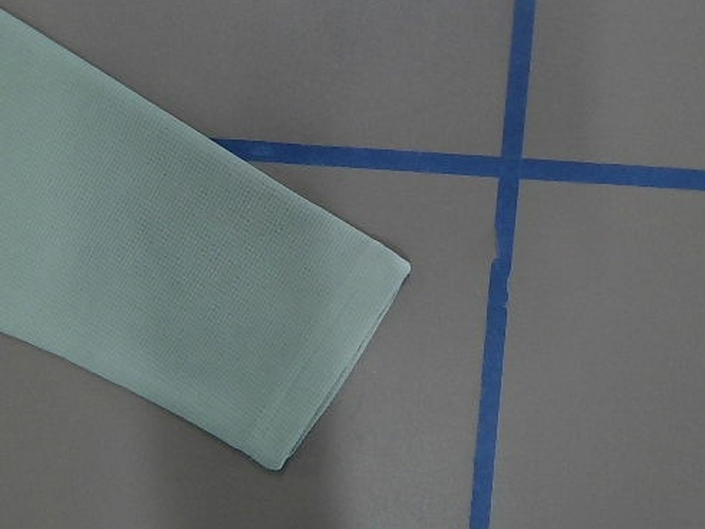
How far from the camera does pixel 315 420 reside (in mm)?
335

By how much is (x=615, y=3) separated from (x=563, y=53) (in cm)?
3.3

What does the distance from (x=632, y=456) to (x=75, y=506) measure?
0.931ft

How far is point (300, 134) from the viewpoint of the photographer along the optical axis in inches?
12.77

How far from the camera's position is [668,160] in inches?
12.47

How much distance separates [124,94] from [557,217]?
22.0 centimetres

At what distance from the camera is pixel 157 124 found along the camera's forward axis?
32.5cm

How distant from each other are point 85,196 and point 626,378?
282 mm

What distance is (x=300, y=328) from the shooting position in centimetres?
33.2

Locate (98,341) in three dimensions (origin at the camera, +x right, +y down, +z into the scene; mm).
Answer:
(-128, 39, 336)

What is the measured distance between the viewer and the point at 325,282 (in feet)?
1.08

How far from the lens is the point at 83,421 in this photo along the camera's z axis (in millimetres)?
341

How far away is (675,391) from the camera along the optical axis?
326mm

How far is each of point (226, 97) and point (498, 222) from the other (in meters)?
0.15

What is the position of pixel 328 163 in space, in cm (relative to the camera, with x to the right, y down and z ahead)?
(-1.2, -5.0, 32.5)

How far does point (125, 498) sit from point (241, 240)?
146 millimetres

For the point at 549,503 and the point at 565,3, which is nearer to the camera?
the point at 565,3

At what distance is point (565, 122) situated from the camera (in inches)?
12.49

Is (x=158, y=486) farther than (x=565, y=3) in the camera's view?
Yes

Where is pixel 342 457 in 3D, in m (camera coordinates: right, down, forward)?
(-0.005, 0.097, 0.336)

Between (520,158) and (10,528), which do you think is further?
(10,528)
